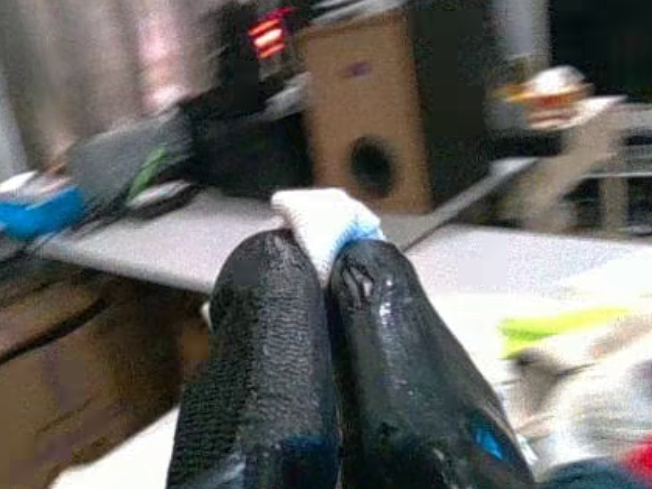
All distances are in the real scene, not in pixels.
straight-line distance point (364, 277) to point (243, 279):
1.5 centimeters
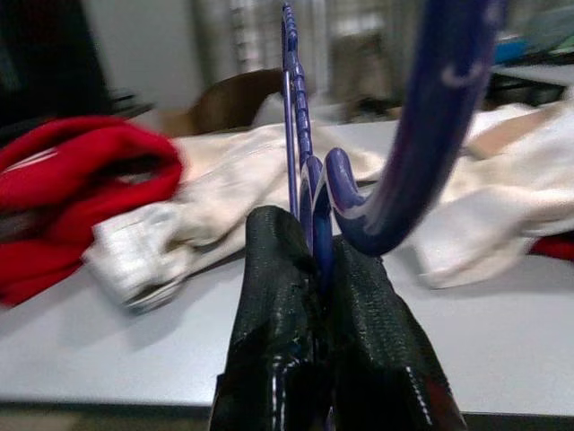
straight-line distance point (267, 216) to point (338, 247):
1.7 centimeters
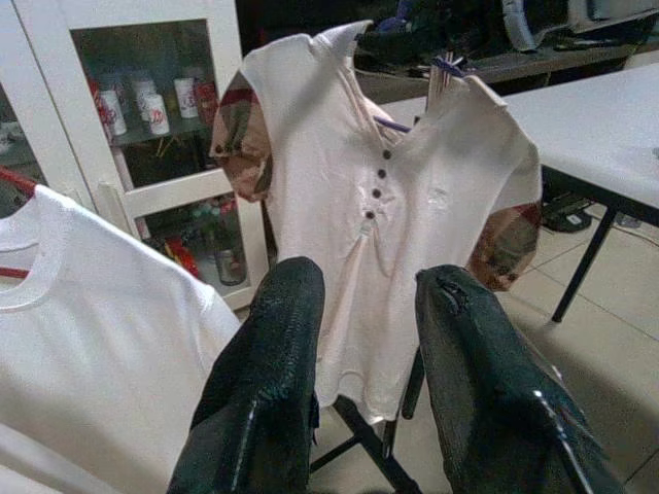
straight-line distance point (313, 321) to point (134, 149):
96.1 centimeters
